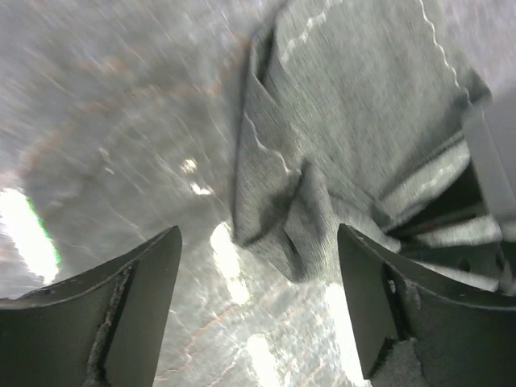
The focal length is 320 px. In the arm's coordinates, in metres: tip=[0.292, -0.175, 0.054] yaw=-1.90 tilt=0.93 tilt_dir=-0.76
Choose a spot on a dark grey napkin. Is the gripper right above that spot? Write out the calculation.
Dark grey napkin: pixel (360, 86)
Going straight down, the gripper lands at: (222, 221)
Offset right in the picture ~ 0.111 m
Offset up in the picture ~ 0.094 m
Picture right, in the arm's axes = (cos(yaw), sin(yaw)) = (cos(-1.90), sin(-1.90)) = (-0.323, -0.946)
Picture up, in the arm's axes = (-sin(yaw), cos(yaw)) = (0.946, -0.323)
Move = offset right * picture right + offset up * picture up = 0.111 * (-0.323, -0.946) + 0.094 * (0.946, -0.323) = (0.053, -0.135) m
Target = tip + move = (0.292, -0.175) + (0.053, -0.135) = (0.345, -0.310) m
Distance to move = sqrt(0.053**2 + (-0.135)**2) = 0.145 m
Lined up (within 0.02 m)? 0.145 >= 0.02, so no
